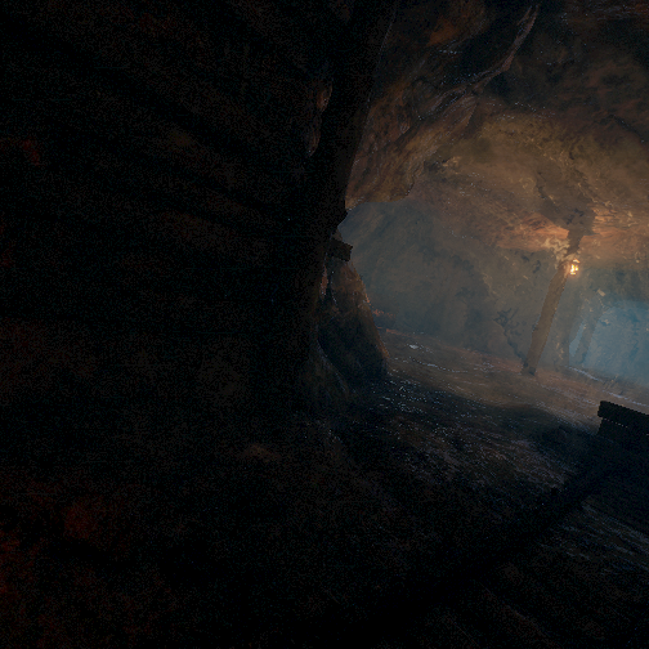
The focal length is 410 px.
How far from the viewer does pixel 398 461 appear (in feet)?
11.2

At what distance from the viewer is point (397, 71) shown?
5.21m

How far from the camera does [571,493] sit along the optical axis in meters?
3.59

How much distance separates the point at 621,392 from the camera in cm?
1548

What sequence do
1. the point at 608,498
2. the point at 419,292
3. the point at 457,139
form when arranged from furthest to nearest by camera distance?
the point at 419,292
the point at 457,139
the point at 608,498

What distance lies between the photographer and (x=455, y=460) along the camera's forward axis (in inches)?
146

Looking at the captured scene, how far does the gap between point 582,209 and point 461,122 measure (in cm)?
600

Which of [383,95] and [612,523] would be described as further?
[383,95]

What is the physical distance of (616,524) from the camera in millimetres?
3441

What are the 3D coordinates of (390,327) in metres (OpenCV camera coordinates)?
(2.68, 0.14, 16.74)

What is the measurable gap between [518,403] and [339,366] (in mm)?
3817

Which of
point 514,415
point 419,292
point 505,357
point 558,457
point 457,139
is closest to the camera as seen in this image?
point 558,457

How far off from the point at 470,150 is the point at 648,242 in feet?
31.4

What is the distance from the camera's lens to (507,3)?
15.5ft

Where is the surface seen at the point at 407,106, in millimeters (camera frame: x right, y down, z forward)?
(1208, -3170, 6063)

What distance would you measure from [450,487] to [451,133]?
6.81 m

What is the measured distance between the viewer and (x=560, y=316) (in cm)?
2223

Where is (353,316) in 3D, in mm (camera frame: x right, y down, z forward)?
(471, -132, 6703)

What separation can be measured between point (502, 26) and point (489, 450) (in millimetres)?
4813

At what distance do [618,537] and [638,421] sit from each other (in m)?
2.07

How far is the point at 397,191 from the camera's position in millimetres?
8533

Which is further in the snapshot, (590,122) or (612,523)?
(590,122)

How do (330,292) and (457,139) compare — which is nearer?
(330,292)
